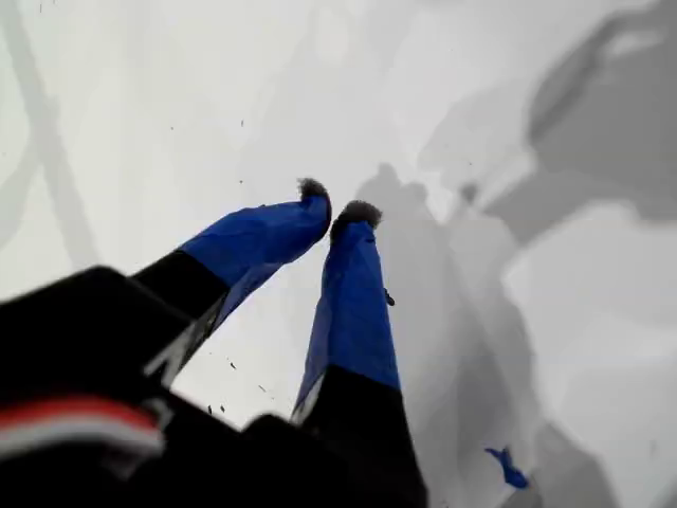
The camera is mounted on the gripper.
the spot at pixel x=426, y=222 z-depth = 17.8 cm
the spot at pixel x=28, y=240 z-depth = 36.9 cm
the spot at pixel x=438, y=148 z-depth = 17.4 cm
